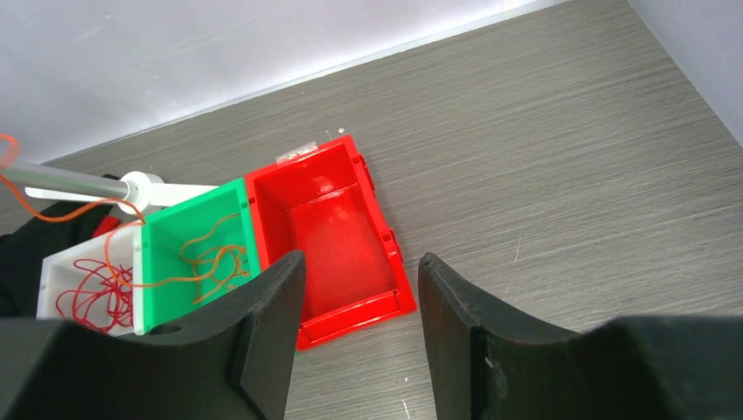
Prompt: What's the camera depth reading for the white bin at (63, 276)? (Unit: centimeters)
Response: 41.1

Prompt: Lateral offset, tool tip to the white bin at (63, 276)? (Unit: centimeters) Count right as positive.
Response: -32.9

